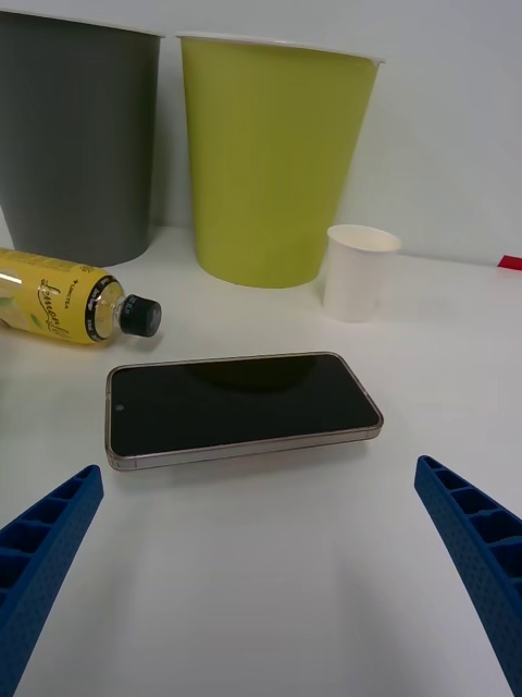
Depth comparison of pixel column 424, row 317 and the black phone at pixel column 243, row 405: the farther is pixel column 424, row 317.
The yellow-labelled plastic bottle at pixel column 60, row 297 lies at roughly 32 centimetres from the camera.
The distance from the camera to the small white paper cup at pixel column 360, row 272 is 40 centimetres.
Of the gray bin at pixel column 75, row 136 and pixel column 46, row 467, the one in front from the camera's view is pixel column 46, row 467.
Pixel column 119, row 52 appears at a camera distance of 37 centimetres.
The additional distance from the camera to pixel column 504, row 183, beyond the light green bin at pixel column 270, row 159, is 17 centimetres.
